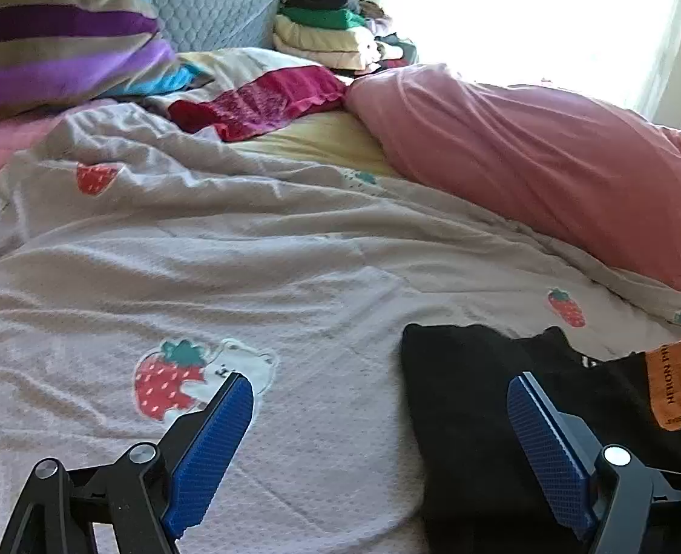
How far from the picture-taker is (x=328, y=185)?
1.559 ft

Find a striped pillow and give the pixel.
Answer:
[16,30]

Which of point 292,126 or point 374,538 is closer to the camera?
point 374,538

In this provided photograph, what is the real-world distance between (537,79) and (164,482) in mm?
3008

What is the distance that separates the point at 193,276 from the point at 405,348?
17.6cm

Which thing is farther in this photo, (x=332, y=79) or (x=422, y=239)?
(x=332, y=79)

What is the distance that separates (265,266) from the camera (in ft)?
1.049

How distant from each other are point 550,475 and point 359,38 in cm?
188.6

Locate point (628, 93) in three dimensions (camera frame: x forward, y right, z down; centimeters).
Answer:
(200.9, 220.2, -147.3)

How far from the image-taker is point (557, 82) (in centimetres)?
216.8

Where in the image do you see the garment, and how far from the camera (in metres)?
(469, 382), 0.241 metres

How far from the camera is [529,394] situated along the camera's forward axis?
9.3 cm

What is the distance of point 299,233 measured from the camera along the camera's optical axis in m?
0.381

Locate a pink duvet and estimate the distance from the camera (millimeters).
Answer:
[561, 163], 460 millimeters

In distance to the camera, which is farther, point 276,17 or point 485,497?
point 276,17

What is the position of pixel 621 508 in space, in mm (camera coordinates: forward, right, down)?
(46, 53, 45)

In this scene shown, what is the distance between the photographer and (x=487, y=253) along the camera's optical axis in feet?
1.497

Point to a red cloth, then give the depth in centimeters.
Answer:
[270,102], 69.7 centimeters

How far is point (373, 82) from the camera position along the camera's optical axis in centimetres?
72.7

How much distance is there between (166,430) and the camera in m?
0.189

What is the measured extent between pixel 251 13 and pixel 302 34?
41.8cm
